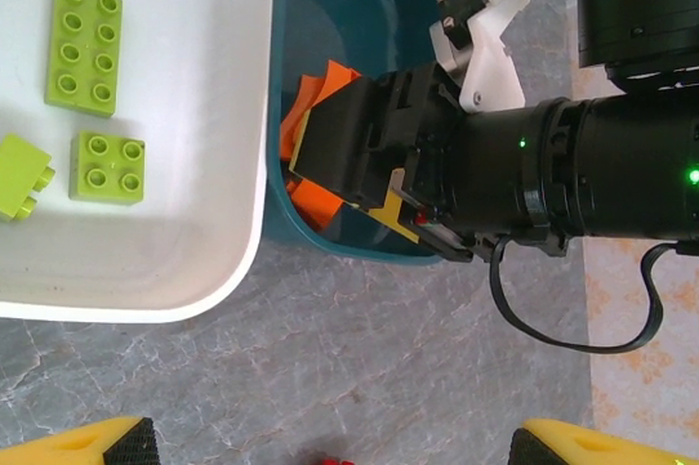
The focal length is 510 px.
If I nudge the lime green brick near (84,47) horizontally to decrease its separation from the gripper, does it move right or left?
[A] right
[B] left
A
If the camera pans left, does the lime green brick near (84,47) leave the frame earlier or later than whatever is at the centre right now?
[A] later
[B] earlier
A
